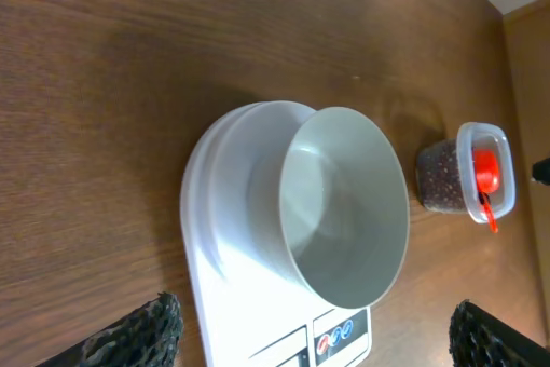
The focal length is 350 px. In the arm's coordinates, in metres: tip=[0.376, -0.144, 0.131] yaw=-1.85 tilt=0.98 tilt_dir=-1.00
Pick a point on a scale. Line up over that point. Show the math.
Scale: at (282, 341)
Going straight down, the gripper lands at: (139, 292)
Error right in the picture ≈ 0.090 m
Error up in the picture ≈ -0.034 m
Picture right, in the arm's axes = (cos(yaw), sin(yaw)) = (cos(-1.85), sin(-1.85)) = (-0.276, -0.961)
Picture up, in the arm's axes = (-sin(yaw), cos(yaw)) = (0.961, -0.276)
Move = error right × picture right + error up × picture up = 0.090 × (-0.276, -0.961) + (-0.034) × (0.961, -0.276) = (-0.058, -0.077) m
Goal = tip + move = (0.376, -0.144) + (-0.058, -0.077) = (0.318, -0.221) m
Length of the move = √((-0.058)² + (-0.077)²) = 0.096 m
Lined up already (within 0.02 m)? 0.096 ≥ 0.02, so no
